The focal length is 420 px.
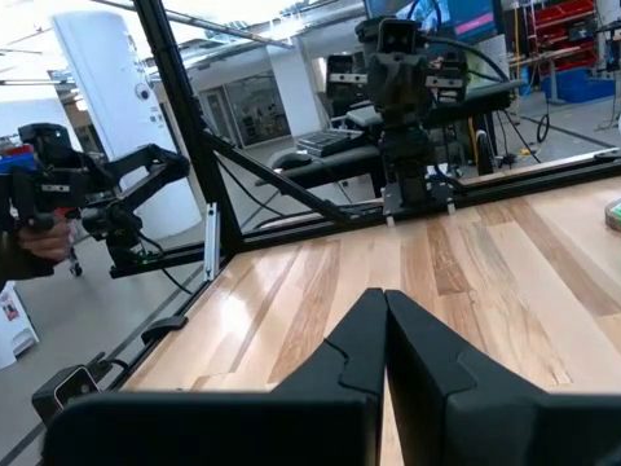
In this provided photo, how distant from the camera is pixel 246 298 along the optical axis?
0.618m

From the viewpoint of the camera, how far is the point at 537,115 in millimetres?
5150

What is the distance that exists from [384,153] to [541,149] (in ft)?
12.418

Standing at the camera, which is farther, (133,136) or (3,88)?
(3,88)

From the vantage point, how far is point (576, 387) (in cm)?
29.5

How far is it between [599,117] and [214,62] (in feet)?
13.937

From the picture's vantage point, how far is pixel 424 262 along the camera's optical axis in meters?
0.557

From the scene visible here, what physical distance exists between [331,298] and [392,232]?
20.7cm

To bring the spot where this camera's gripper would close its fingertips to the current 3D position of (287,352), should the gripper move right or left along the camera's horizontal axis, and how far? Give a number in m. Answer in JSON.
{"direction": "left", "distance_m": 0.043}

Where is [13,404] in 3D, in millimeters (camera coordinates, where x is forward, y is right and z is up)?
(2211, -1485, -862)

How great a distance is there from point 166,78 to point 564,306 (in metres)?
0.680

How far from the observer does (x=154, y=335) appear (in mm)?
580

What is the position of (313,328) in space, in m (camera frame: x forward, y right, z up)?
(0.486, 0.005, -0.110)

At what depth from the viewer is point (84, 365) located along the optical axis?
0.470m

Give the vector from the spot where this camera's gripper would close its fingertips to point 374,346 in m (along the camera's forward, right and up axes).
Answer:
(-0.036, -0.008, -0.001)

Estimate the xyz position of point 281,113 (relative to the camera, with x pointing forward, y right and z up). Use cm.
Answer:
(490.9, -32.8, 138.6)

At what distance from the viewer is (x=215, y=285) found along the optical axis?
0.703m

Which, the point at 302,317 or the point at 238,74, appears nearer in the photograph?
the point at 302,317

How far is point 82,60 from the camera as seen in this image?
3378 mm

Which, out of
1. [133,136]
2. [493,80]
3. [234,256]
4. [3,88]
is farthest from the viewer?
[3,88]

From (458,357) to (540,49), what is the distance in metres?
6.421

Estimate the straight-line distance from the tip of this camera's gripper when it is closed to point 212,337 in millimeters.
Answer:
465

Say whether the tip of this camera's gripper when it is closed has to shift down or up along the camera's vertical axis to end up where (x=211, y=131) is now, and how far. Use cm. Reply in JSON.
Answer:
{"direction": "up", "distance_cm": 20.2}

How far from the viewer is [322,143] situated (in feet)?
4.323

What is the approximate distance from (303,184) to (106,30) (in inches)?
122.58

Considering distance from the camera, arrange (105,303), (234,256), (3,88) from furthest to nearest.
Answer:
1. (3,88)
2. (105,303)
3. (234,256)

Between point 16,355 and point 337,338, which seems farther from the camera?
point 16,355
